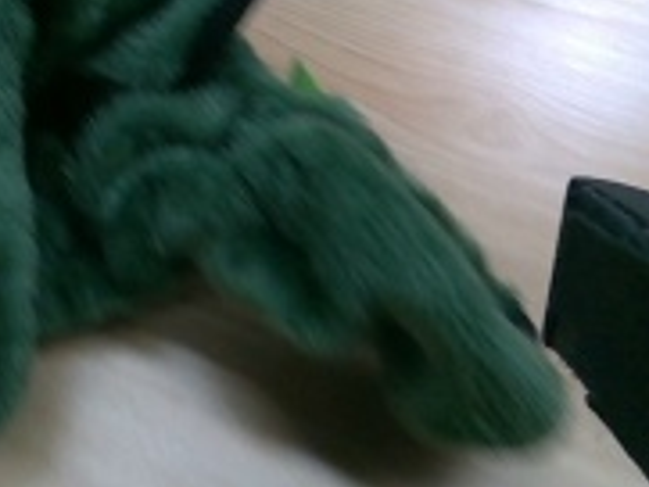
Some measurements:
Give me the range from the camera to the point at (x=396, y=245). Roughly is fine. 15 cm
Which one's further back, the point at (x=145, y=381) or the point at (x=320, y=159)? The point at (x=145, y=381)
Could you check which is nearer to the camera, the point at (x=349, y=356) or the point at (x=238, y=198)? The point at (x=238, y=198)
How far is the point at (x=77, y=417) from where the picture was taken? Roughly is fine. 17 cm
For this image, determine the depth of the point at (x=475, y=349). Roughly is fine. 15 cm
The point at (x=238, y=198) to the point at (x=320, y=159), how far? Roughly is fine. 2 cm
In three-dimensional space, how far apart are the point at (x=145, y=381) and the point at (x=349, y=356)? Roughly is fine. 5 cm
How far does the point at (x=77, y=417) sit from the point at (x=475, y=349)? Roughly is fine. 8 cm
